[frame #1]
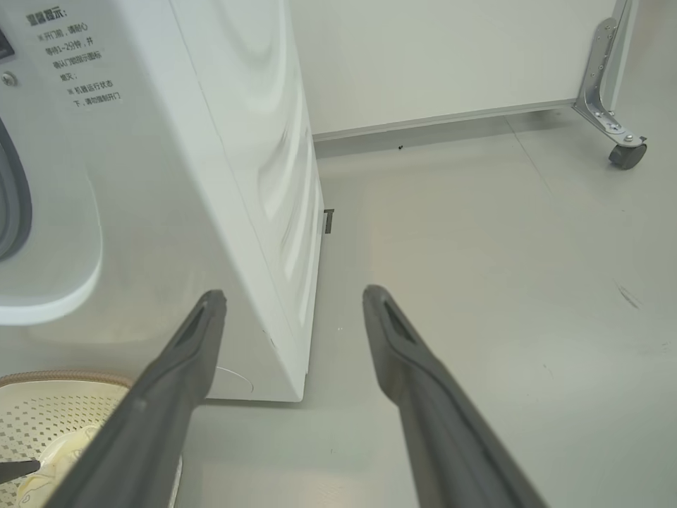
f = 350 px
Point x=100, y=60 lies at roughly 16.2 cm from the camera.
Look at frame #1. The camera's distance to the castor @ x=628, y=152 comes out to 73.0 cm.
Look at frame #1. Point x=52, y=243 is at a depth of 28.6 cm.
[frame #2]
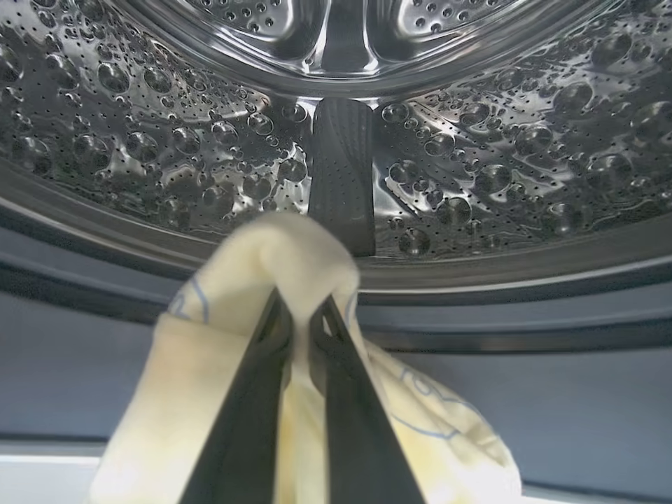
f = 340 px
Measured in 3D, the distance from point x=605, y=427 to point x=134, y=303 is 20.0 cm.
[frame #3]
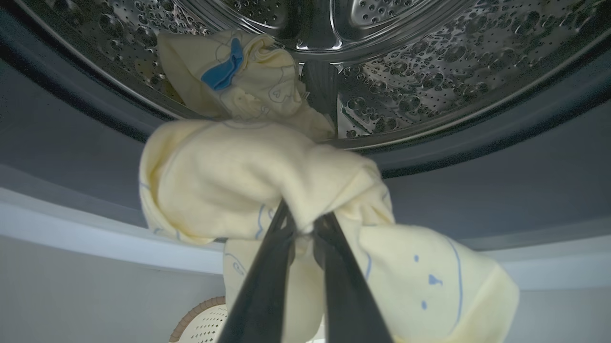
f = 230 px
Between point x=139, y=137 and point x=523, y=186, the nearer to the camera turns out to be point x=523, y=186.
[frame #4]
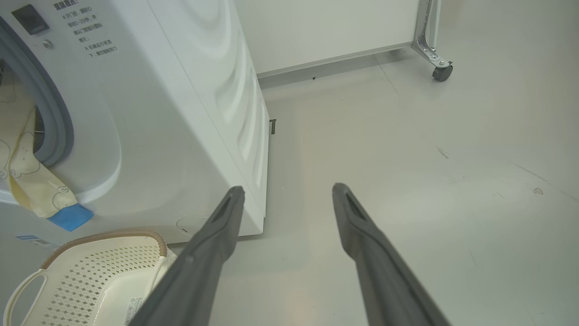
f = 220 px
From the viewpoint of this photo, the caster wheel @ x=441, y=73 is 74.5 cm away.
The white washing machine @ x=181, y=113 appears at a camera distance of 25.5 cm.
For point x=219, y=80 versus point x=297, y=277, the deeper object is point x=297, y=277.
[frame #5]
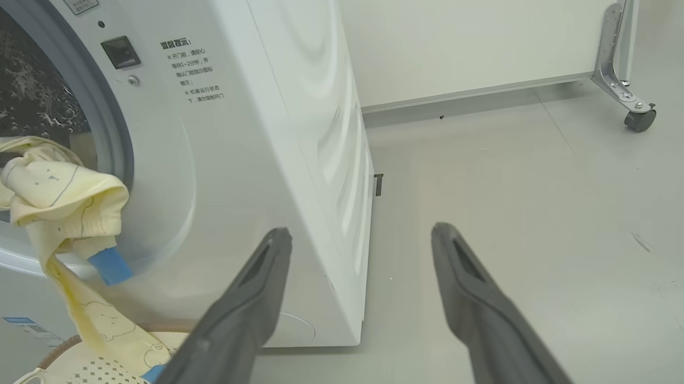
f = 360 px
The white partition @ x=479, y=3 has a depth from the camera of 76.9 cm.
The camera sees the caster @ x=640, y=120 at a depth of 74.3 cm.
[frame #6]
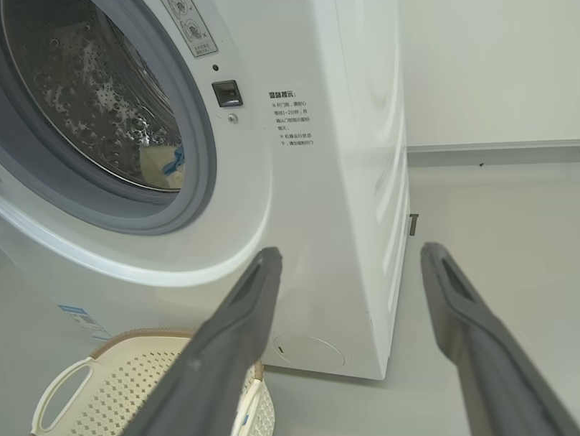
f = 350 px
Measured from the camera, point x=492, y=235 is 72.5 cm away.
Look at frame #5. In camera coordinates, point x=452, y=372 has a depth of 48.8 cm.
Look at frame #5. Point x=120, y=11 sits 25.9 cm from the camera.
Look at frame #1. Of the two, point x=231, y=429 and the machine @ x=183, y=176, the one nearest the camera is the machine @ x=183, y=176.
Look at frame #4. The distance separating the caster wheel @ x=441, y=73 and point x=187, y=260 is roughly 93.4 cm.
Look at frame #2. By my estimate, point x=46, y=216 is 14.3 cm from the camera.
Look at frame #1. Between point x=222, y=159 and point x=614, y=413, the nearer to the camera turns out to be point x=222, y=159.
